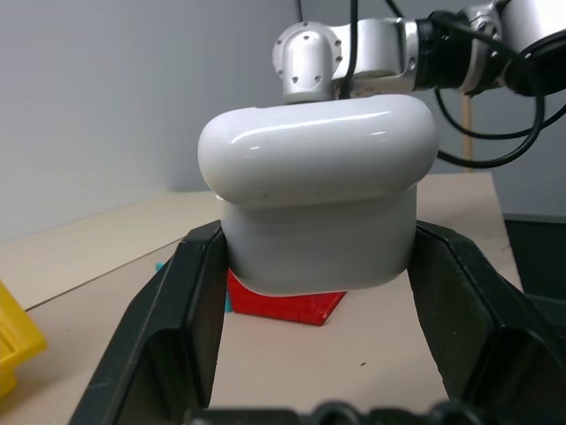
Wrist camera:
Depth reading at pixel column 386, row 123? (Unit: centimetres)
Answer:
around 7.0 cm
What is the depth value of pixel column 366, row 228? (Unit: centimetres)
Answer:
around 8.4 cm
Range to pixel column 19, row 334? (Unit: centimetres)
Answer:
around 18.3 cm
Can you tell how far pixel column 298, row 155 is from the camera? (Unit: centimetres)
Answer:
around 7.1 cm
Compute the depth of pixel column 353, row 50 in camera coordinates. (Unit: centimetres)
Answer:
around 27.1 cm
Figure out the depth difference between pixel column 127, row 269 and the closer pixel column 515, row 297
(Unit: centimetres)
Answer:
around 32.6 cm
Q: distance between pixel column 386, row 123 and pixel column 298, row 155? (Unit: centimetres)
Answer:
around 1.9 cm
